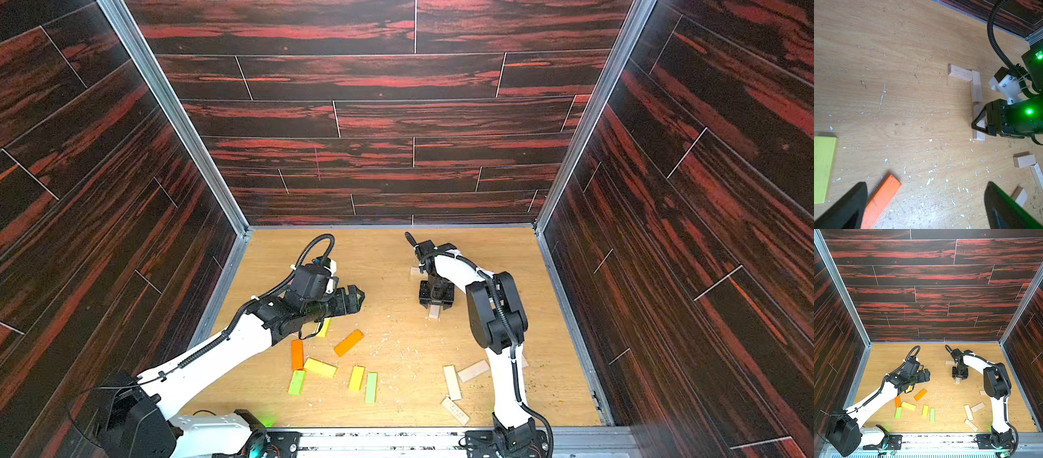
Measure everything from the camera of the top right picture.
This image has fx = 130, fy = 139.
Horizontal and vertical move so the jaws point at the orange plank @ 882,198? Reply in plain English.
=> To aim the arm at the orange plank @ 882,198, jog it 6.9 centimetres to the left and 12.9 centimetres down.
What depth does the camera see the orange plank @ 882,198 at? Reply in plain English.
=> The camera sees the orange plank @ 882,198 at a depth of 21.9 centimetres.
